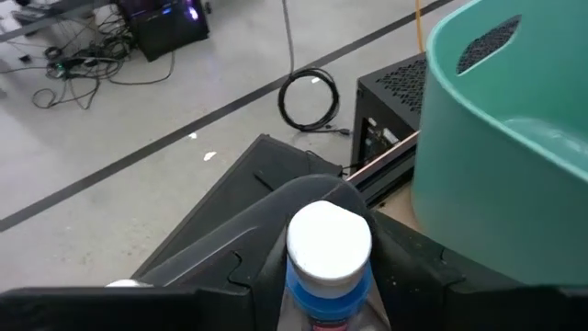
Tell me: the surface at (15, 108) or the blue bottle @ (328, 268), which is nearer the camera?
blue bottle @ (328, 268)
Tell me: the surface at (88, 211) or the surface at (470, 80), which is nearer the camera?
surface at (470, 80)
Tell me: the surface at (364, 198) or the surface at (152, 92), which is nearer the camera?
surface at (364, 198)
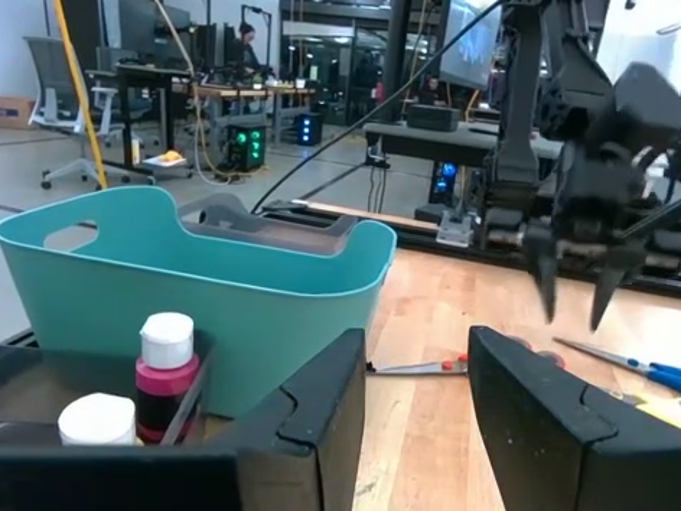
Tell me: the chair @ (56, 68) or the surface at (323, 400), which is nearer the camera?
surface at (323, 400)
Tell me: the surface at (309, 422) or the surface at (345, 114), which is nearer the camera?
surface at (309, 422)
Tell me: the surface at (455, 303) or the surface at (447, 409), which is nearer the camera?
surface at (447, 409)
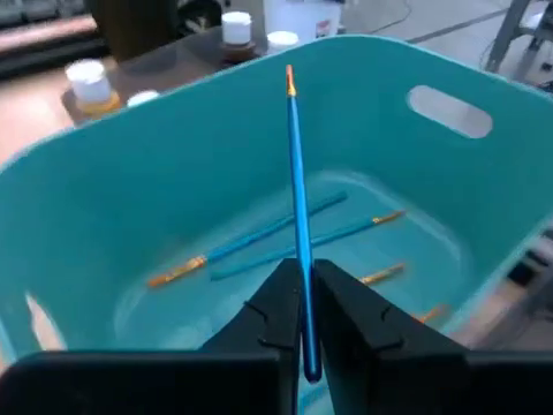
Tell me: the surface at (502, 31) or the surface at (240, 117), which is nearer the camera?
surface at (240, 117)
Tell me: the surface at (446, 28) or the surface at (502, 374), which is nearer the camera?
surface at (502, 374)
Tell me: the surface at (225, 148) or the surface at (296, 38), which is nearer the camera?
surface at (225, 148)
